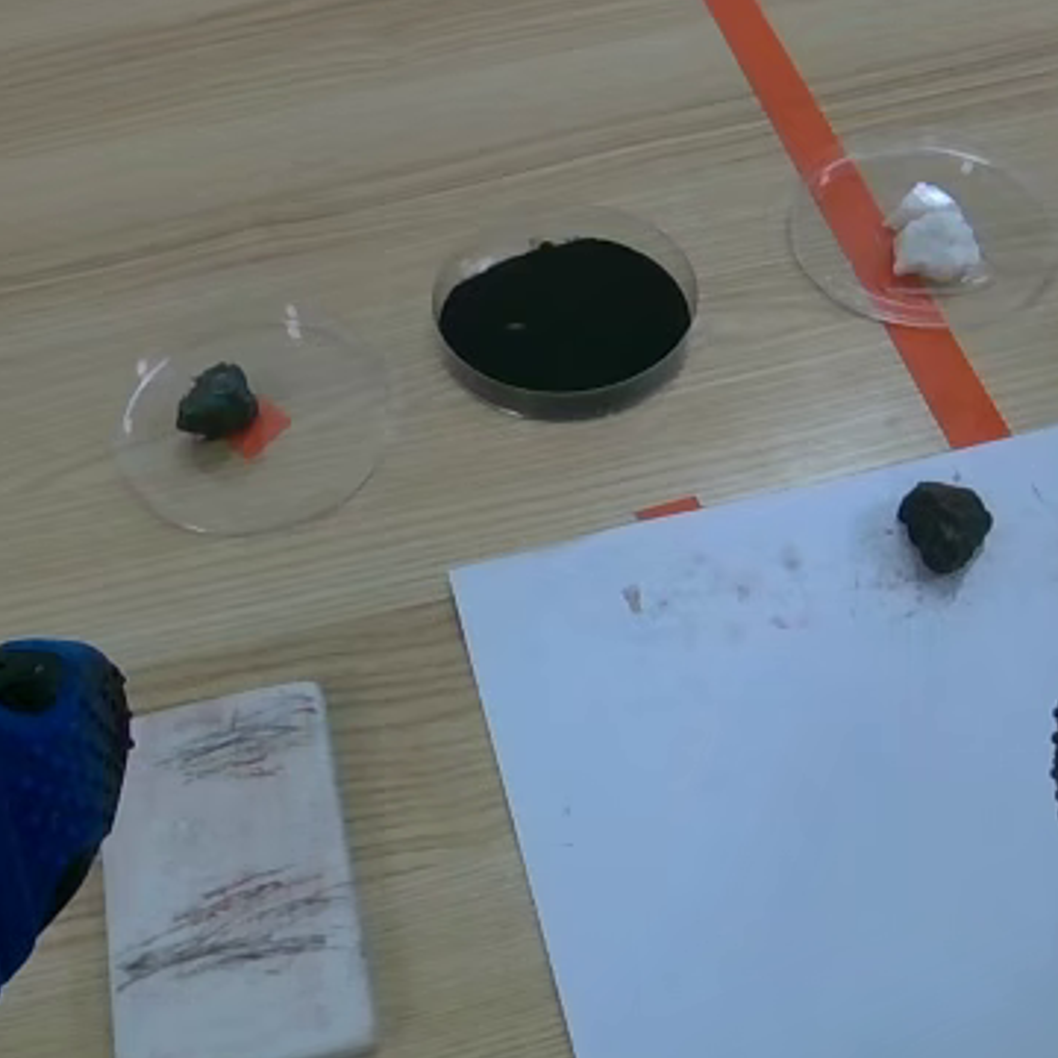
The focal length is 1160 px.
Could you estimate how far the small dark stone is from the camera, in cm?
36.2
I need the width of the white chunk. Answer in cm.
2.6
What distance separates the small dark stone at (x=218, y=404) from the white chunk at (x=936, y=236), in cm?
24.2
